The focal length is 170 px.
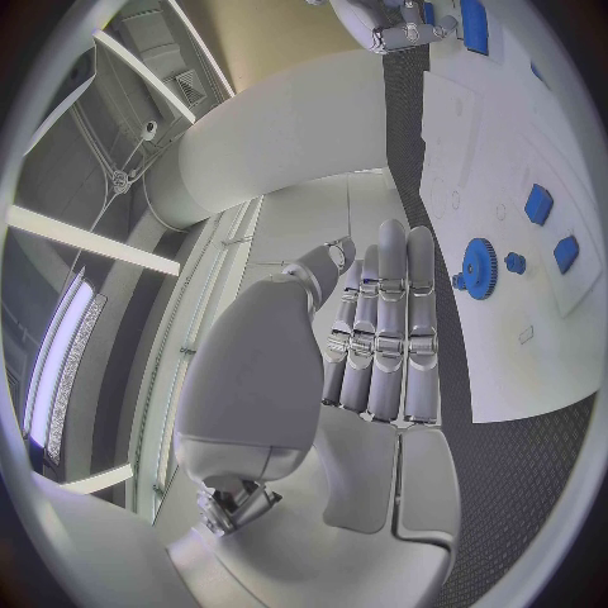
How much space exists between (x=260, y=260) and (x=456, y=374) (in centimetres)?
125.2

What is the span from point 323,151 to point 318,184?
0.496m

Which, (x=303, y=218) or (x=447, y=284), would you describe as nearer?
(x=447, y=284)

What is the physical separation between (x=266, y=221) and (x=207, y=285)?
87.2 centimetres

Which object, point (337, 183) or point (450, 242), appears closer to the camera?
point (450, 242)

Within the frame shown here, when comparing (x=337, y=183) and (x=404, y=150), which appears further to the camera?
(x=337, y=183)

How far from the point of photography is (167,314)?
4.315ft

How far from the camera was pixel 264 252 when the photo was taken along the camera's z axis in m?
1.268

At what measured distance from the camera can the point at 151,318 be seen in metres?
1.327

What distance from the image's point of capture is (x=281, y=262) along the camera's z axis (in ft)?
3.848

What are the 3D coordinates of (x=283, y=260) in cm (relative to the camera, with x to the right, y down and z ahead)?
(-16.5, -25.6, 118.2)

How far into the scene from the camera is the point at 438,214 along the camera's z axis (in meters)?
0.237

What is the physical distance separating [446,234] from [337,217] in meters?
1.037

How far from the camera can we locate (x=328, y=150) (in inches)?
33.59

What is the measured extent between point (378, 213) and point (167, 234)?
2101mm

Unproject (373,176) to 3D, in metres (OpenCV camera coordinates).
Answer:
(0.548, -0.858, 1.219)

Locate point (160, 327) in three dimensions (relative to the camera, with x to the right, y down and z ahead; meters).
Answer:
(-1.347, 0.157, 1.251)

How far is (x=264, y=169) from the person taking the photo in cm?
100.8

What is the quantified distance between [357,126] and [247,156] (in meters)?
0.706

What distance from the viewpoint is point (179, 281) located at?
1.379 m

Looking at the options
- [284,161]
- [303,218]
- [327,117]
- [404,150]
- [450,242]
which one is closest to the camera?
[450,242]

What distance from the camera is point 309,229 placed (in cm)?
120.6

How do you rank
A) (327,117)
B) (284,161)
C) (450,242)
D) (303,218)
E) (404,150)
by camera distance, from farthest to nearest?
(303,218), (284,161), (327,117), (404,150), (450,242)
